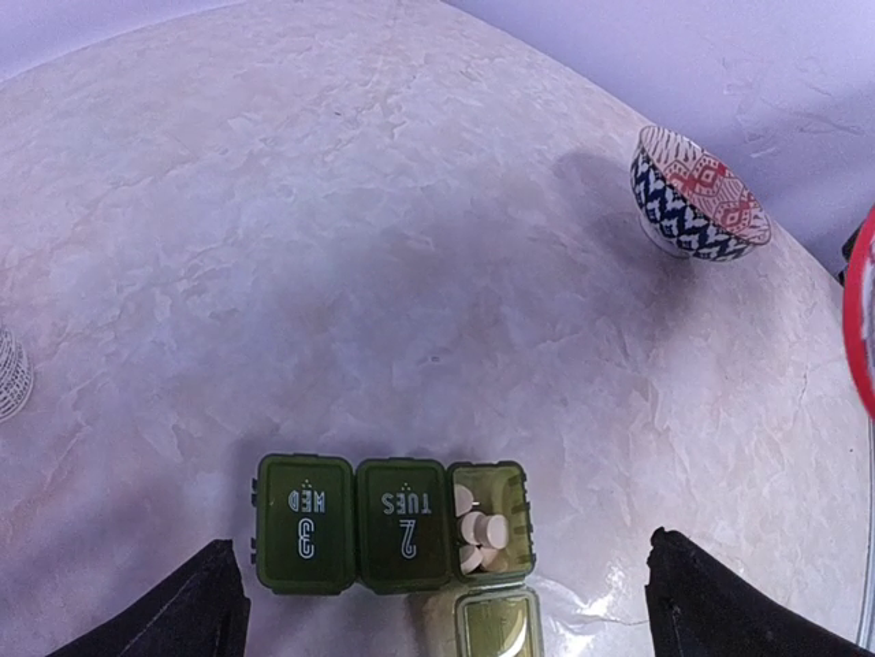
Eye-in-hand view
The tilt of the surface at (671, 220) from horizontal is 68 degrees.
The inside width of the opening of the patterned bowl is 11 centimetres.
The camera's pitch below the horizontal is 51 degrees.
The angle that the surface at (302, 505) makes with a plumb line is 85 degrees.
